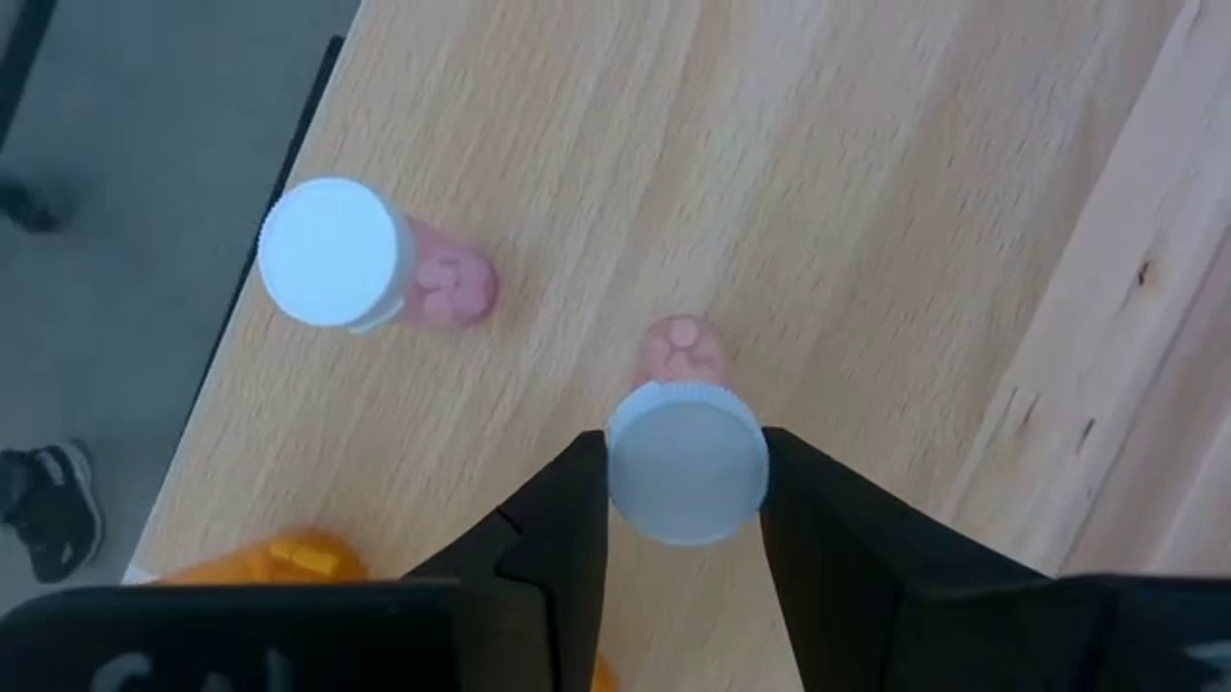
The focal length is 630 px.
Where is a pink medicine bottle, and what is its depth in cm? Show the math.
Pixel: (685, 452)
Edges: (606, 430), (760, 430)
Span in the image = 760 - 606 = 154 px
Physical span: about 2.4 cm
Distance from the camera = focal length * physical span / span in the image = 630 * 2.4 / 154 = 9.8 cm
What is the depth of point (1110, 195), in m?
0.284
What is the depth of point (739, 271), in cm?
16.0
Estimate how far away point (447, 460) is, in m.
0.169
